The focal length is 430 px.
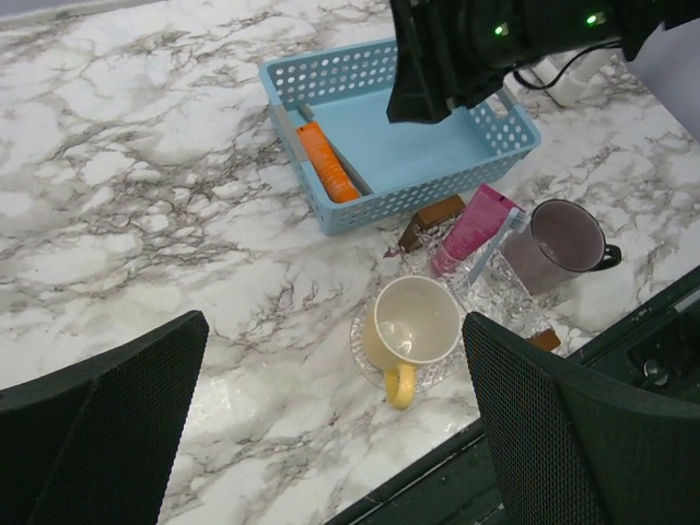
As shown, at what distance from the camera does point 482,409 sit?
0.428ft

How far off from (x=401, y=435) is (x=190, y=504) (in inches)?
8.21

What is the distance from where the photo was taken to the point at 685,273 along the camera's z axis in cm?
58.8

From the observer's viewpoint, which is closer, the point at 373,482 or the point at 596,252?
the point at 373,482

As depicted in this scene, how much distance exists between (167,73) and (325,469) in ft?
1.737

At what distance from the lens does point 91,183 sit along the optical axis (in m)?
0.488

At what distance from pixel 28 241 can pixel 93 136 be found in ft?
0.486

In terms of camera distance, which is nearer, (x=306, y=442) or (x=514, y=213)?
(x=514, y=213)

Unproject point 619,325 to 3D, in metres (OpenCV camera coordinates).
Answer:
(0.337, 0.073, 0.538)

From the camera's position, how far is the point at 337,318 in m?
0.476

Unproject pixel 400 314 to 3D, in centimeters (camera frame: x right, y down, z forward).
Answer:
(5.0, 4.9, 45.5)

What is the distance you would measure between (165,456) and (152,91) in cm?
55.8

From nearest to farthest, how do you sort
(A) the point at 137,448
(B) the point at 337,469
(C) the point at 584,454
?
(C) the point at 584,454, (A) the point at 137,448, (B) the point at 337,469

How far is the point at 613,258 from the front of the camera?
1.594 ft

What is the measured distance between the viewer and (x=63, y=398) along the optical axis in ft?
0.258

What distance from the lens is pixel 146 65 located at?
56.8 centimetres

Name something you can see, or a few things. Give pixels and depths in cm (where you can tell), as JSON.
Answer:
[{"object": "yellow mug", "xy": [411, 327], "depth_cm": 46.3}, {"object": "clear glass", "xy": [485, 279]}, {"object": "purple mug", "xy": [558, 241], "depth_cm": 52.4}, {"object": "pale-handled toothbrush", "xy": [494, 240], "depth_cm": 37.9}, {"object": "pink tube", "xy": [469, 228], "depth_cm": 41.8}]

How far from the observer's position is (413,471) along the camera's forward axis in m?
0.428
